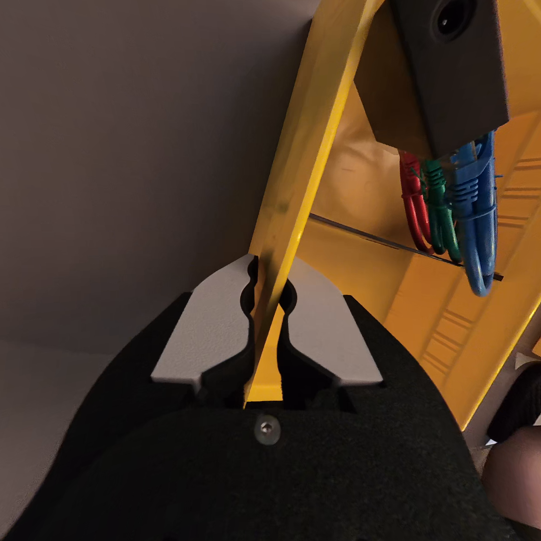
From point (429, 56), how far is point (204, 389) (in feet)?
0.413

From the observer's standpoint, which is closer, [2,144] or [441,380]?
[2,144]

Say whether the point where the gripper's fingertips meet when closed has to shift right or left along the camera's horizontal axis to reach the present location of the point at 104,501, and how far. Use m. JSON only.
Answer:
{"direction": "left", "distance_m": 0.028}

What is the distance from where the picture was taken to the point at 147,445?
0.047 m

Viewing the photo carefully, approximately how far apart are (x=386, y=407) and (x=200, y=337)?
5.7cm

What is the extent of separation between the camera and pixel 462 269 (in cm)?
20.9

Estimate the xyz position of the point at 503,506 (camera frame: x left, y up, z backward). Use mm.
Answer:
(-445, -451, -434)

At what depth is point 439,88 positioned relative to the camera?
0.079m

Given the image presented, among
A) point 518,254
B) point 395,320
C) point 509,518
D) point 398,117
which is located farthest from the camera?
point 509,518

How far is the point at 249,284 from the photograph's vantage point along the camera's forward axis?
0.329 ft

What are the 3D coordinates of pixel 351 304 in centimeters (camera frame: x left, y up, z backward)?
(-3.2, -1.3, -9.0)

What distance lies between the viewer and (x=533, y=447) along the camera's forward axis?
0.437 m

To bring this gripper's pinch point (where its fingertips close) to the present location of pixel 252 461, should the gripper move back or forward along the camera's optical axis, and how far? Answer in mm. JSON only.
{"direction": "back", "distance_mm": 99}

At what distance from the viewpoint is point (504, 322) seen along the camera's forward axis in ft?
0.593

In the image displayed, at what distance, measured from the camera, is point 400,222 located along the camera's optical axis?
22.7cm

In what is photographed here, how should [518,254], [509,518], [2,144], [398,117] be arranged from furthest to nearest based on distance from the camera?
[509,518] > [518,254] > [2,144] > [398,117]

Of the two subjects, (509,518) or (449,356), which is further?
(509,518)

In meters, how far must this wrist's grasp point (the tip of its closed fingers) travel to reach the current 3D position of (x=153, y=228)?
0.091

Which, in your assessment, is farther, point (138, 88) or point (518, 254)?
point (518, 254)

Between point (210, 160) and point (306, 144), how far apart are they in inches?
3.39

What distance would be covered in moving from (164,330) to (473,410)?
256mm

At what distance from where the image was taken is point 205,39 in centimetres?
14.3

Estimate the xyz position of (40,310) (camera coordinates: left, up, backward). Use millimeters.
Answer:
(162, -28, -160)

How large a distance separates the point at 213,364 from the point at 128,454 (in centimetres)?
2.6

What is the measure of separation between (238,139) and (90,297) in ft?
0.522

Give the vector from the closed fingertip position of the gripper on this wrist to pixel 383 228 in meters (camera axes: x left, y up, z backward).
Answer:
(-0.112, 0.033, -0.079)

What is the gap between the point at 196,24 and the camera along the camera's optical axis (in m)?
0.139
